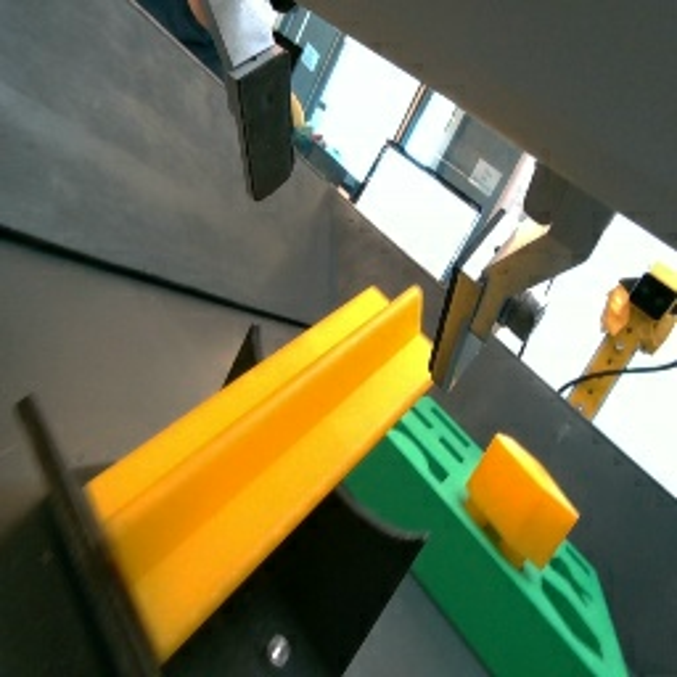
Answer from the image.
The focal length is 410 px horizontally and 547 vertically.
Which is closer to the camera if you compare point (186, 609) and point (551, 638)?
The nearer one is point (186, 609).

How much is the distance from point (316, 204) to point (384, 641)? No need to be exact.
52 centimetres or so.

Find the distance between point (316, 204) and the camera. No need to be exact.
Estimated at 67 centimetres.

